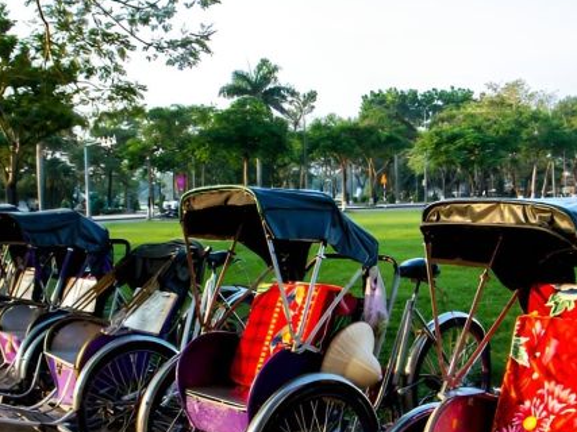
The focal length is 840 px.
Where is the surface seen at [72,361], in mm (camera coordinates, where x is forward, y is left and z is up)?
(5804, 1484, -1002)

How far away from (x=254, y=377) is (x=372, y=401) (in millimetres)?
742

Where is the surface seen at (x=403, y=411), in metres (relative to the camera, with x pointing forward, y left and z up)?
(5.27, -0.73, -1.24)

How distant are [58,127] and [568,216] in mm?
15671

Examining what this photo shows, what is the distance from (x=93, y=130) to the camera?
19.4 meters

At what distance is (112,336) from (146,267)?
1.39 meters

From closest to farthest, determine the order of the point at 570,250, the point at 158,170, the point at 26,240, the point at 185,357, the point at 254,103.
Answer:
the point at 570,250 < the point at 185,357 < the point at 26,240 < the point at 254,103 < the point at 158,170

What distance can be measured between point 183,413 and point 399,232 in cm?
2158

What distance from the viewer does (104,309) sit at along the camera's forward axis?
25.0 ft

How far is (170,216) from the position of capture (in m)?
53.9

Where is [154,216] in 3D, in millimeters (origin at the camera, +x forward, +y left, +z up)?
(57593, 9039, -89)

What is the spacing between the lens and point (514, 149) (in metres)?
52.2

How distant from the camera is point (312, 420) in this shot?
4.30m

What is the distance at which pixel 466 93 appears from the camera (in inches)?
3052

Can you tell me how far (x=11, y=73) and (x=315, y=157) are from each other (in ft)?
147

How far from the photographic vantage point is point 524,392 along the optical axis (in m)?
3.86

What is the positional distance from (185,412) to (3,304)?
10.8 feet

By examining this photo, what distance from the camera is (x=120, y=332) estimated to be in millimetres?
5790

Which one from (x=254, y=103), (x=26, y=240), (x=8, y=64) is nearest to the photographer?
(x=26, y=240)

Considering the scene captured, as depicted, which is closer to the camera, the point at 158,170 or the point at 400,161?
the point at 158,170

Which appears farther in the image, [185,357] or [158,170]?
[158,170]

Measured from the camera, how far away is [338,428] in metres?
4.43

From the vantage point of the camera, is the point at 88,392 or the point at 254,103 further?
the point at 254,103
